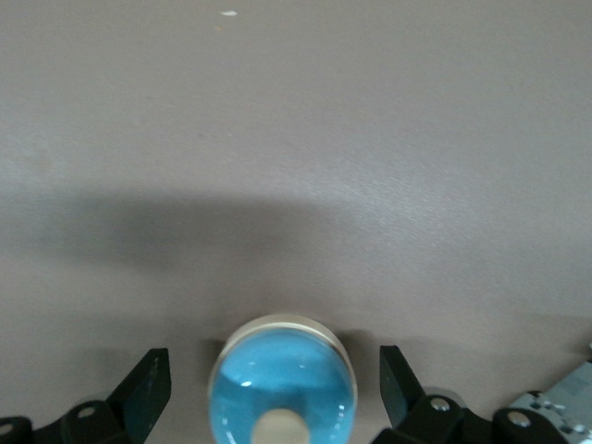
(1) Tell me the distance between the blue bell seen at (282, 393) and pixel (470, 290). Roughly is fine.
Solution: 10 centimetres
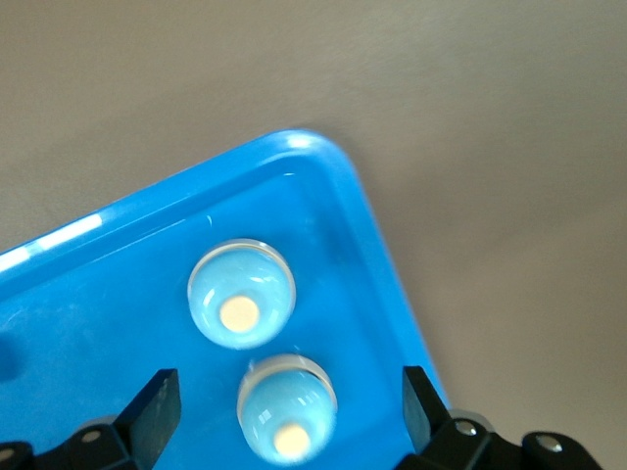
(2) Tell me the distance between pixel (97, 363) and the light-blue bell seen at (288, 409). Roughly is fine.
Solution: 12 centimetres
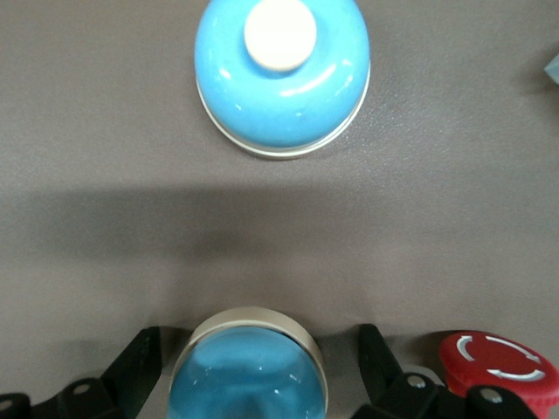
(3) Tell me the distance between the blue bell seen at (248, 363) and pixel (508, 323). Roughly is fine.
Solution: 11 centimetres
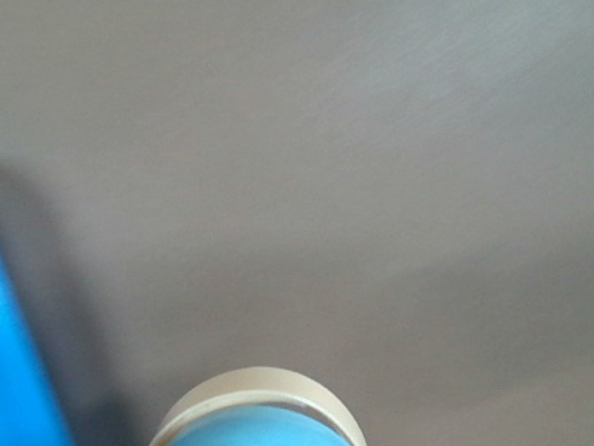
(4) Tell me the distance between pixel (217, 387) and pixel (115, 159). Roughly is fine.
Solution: 14 centimetres
